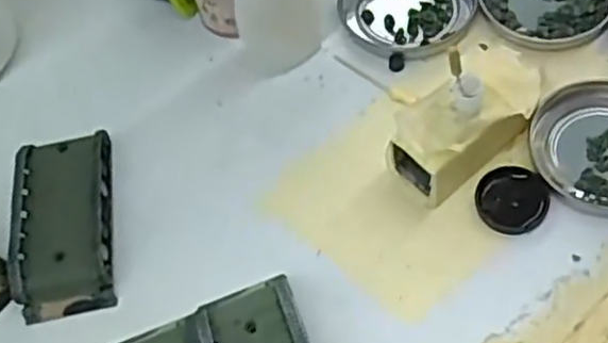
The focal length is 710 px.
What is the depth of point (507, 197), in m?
0.348
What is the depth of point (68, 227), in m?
0.342
